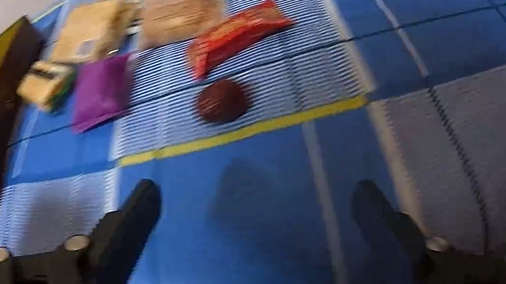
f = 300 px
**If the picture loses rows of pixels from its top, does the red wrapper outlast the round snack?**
no

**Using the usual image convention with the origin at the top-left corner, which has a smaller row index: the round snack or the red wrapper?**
the red wrapper

